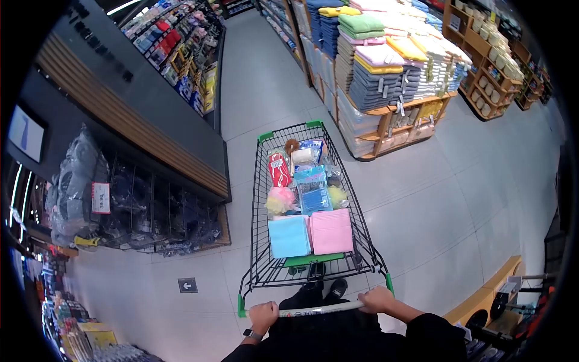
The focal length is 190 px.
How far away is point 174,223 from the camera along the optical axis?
1.046m

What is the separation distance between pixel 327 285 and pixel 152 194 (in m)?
1.338

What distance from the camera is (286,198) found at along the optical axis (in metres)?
0.836

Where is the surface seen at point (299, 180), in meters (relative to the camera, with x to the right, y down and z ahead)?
(0.054, -0.037, 0.902)

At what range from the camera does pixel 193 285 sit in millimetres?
1649

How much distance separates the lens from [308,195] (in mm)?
858

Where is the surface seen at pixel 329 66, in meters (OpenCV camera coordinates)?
(0.291, -0.851, 1.074)

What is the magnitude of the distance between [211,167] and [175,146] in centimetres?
46.8

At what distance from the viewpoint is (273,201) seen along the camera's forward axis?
0.845 metres

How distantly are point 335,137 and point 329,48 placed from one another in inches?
34.90

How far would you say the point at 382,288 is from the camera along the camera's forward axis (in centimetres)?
43.5

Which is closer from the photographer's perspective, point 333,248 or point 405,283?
point 333,248

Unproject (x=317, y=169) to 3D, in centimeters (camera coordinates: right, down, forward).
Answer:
(13.9, -9.0, 87.5)

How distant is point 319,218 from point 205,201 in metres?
1.044

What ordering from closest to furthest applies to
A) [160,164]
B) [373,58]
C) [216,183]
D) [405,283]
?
[373,58], [160,164], [405,283], [216,183]

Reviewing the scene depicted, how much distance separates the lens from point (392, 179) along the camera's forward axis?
146.4 centimetres

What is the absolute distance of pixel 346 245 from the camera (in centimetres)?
75.2

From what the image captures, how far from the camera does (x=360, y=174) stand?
4.916 feet

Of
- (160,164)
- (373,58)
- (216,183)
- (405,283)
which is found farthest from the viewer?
(216,183)

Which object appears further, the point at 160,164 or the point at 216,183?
the point at 216,183

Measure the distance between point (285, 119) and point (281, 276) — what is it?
1.573m

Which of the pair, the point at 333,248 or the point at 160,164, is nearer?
the point at 333,248

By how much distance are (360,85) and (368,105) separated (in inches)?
5.96
